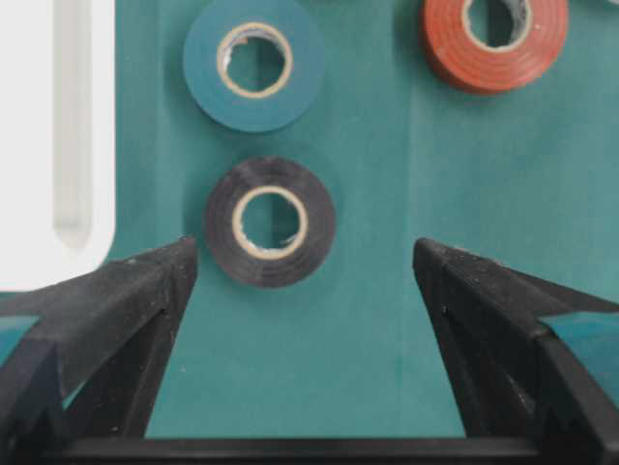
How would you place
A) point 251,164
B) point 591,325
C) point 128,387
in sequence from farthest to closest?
point 251,164 > point 128,387 > point 591,325

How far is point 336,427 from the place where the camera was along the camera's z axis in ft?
1.116

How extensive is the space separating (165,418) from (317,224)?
0.441 feet

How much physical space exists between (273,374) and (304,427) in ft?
0.113

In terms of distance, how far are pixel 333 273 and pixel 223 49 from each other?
5.14 inches

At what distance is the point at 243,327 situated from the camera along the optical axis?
33.5 cm

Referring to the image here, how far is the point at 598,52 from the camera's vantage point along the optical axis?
1.121 ft

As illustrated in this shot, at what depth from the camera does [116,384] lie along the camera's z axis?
0.426ft

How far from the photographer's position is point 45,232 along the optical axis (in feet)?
1.069

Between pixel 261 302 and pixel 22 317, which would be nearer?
pixel 22 317

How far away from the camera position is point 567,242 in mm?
344

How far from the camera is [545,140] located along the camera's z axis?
34.1 centimetres

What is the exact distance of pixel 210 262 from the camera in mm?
332

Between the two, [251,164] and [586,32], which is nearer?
[251,164]

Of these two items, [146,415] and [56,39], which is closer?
[146,415]

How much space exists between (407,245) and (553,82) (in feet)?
0.395

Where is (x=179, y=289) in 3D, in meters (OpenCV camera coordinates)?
(-0.031, 0.015, 0.149)

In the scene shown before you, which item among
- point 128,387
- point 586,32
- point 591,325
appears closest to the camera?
point 591,325

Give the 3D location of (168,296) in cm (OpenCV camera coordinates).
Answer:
(-3.2, 1.6, 14.1)

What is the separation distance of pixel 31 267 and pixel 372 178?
18.0 centimetres

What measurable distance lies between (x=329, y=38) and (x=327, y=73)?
19 mm

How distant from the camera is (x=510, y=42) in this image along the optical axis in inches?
12.90

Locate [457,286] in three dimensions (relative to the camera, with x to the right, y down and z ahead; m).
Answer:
(0.033, 0.013, 0.134)
